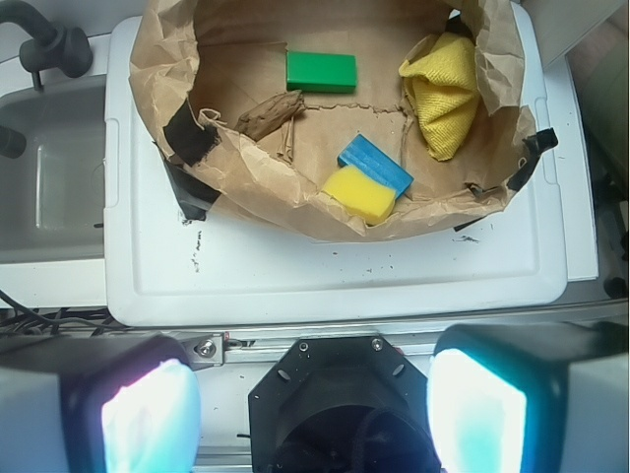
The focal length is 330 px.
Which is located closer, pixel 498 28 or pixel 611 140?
pixel 498 28

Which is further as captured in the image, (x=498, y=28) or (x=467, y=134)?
(x=467, y=134)

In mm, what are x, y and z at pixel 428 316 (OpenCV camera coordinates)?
(113, 66, 281)

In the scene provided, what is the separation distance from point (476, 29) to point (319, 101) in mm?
134

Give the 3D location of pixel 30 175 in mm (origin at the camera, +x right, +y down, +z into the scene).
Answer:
(-270, -65, 304)

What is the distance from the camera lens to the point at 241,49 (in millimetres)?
291

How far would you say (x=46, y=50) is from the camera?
0.27 metres

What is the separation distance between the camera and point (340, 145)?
0.29 meters

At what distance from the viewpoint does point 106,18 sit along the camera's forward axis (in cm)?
29.3

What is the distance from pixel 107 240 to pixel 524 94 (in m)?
0.41

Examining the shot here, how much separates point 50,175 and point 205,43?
0.20 m

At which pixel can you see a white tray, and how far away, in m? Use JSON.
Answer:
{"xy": [325, 281], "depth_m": 0.282}

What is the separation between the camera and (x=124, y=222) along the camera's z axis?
0.939 ft

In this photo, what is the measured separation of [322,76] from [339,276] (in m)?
0.17

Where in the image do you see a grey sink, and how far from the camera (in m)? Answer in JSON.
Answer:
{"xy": [48, 187], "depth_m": 0.303}

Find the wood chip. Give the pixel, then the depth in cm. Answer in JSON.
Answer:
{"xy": [269, 113], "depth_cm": 27.4}

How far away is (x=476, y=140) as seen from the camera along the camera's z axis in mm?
274

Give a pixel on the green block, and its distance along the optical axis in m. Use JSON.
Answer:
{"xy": [321, 72], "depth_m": 0.277}

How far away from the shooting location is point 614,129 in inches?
10.86

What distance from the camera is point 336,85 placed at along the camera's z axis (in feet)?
0.91
